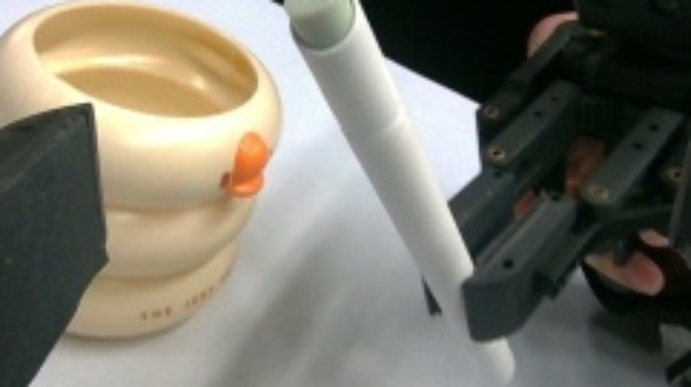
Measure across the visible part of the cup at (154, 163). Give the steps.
Real span ≈ 12.3 cm
Opposite edges: (90, 2), (208, 297)
Span in the image = √((208 - 90)² + (297 - 2)²) = 318 px
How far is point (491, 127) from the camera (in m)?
0.209
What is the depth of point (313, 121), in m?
0.414
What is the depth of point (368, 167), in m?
0.125
